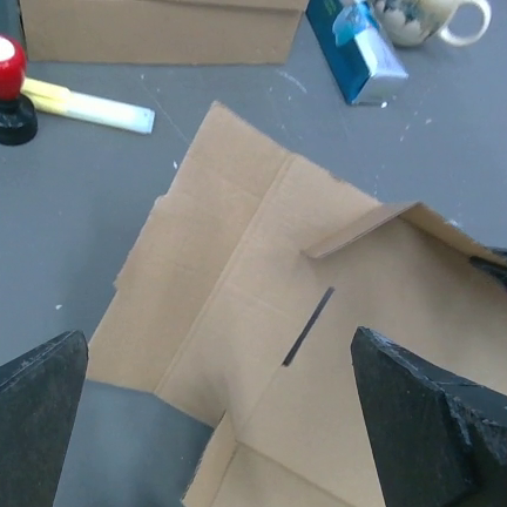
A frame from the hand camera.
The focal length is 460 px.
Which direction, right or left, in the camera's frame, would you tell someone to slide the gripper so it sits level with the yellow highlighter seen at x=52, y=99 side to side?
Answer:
Left.
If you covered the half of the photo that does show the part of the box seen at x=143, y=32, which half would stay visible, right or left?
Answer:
Right.
